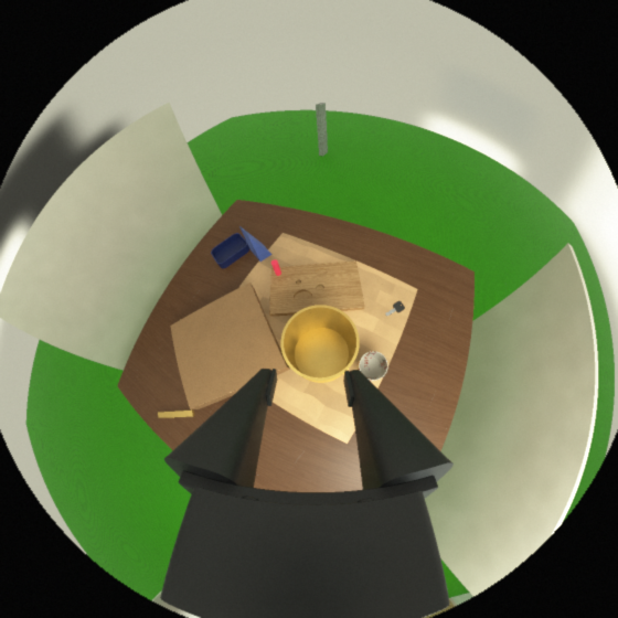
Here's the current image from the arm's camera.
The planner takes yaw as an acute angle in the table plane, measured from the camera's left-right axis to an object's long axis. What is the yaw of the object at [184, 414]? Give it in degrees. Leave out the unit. 14
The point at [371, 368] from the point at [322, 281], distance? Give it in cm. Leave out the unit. 19
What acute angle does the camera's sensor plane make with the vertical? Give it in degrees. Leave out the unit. 66
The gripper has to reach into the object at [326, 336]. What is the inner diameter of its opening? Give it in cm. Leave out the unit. 10
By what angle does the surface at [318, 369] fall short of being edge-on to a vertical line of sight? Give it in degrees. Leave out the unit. 90
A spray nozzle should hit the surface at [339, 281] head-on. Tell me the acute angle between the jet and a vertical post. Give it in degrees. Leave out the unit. 0
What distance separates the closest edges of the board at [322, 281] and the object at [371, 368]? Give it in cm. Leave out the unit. 9
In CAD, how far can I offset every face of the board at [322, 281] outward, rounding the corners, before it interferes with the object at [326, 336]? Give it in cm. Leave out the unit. 3
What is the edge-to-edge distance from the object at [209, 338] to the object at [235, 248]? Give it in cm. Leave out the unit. 10
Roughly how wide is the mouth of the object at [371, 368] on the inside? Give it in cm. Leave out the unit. 5
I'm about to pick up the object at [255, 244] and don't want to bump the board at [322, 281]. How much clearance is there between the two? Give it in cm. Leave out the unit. 4
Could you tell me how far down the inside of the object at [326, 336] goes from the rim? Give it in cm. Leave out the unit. 9
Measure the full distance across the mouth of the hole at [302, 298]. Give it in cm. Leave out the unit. 4
